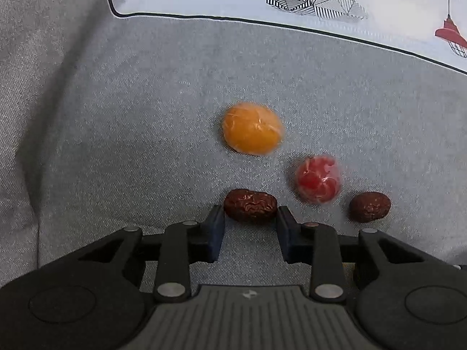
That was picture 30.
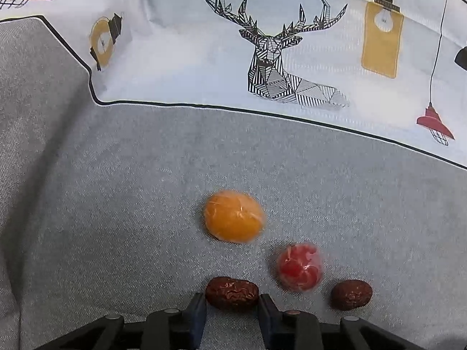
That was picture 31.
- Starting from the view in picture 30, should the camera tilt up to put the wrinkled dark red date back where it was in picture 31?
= yes
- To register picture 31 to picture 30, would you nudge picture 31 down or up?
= up
